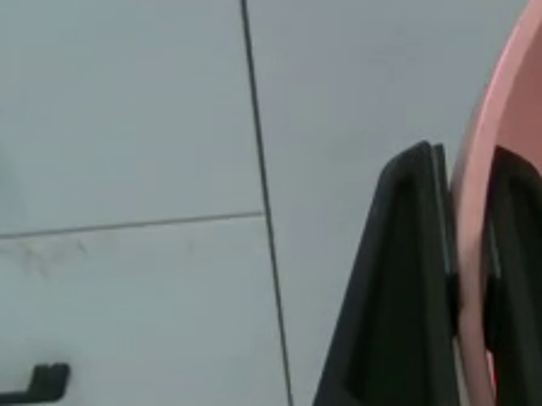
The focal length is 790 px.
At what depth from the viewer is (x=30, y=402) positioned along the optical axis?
50.1 centimetres

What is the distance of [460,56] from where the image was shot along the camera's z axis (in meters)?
0.384

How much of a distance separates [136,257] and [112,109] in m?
0.095

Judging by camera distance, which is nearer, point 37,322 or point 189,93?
point 189,93

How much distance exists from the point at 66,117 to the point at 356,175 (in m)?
0.148

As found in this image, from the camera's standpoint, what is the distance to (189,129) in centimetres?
40.9

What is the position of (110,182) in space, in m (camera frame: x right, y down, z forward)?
(-0.080, -0.010, 0.428)

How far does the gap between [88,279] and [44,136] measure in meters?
0.095

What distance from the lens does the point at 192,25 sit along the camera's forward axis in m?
0.375

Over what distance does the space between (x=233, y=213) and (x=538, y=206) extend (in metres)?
0.349

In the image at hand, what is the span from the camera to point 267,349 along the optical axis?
0.507 meters

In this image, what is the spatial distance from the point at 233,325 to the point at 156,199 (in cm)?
10.3

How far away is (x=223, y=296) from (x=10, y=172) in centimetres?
13.5

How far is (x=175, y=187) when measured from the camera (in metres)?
0.430

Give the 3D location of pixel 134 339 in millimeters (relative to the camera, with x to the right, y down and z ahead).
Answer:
(-80, 84, 500)

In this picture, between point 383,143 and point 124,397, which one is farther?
point 124,397

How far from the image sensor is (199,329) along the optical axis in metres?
0.495

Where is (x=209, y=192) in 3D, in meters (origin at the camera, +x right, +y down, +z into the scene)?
(-0.031, -0.005, 0.433)

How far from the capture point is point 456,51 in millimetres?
383

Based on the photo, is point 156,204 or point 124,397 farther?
point 124,397

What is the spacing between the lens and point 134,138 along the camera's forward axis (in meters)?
0.413
